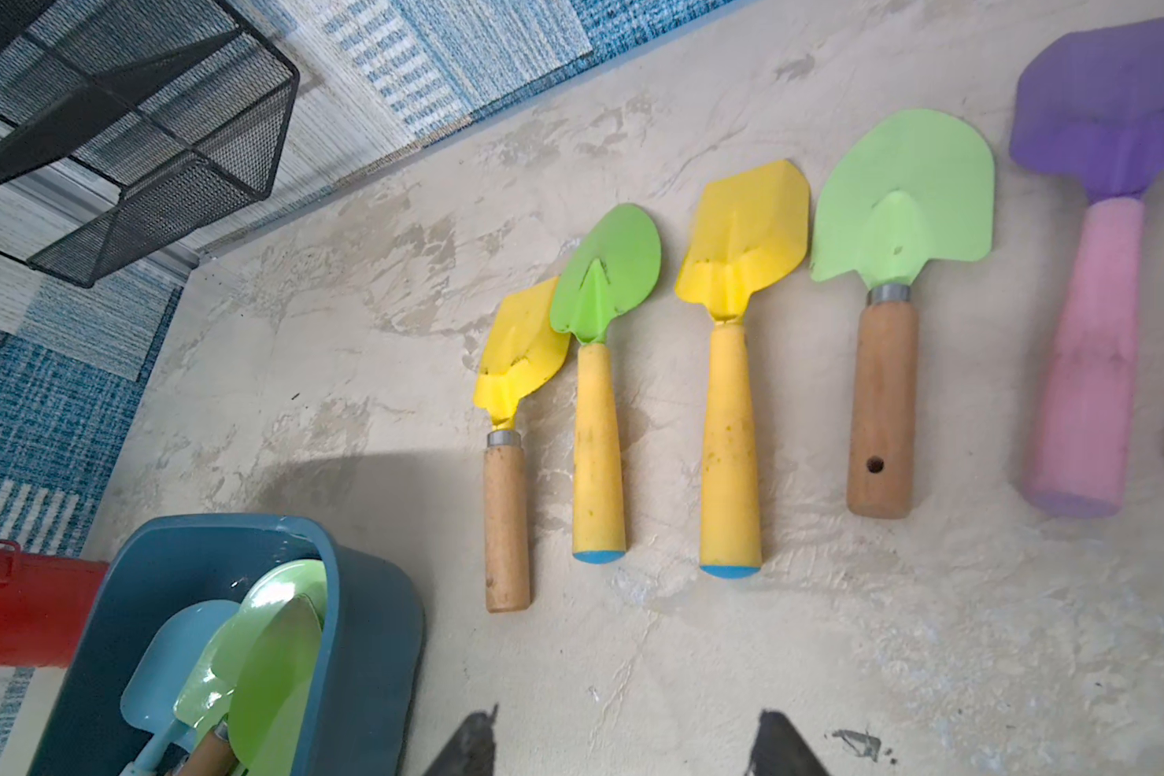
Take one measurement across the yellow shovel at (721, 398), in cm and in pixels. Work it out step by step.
Real size: about 19.0 cm
Edges: (699, 554), (755, 169)
Size in the image = sqrt((755 - 699)^2 + (554 - 169)^2) = 389 px
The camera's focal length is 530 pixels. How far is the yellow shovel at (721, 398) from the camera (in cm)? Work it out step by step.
Depth = focal length * real size / size in the image = 530 * 19.0 / 389 = 25.9 cm
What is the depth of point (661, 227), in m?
0.315
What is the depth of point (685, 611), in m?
0.237
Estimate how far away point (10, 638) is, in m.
0.443
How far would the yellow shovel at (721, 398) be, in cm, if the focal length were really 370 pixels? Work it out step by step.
Depth = focal length * real size / size in the image = 370 * 19.0 / 389 = 18.1 cm
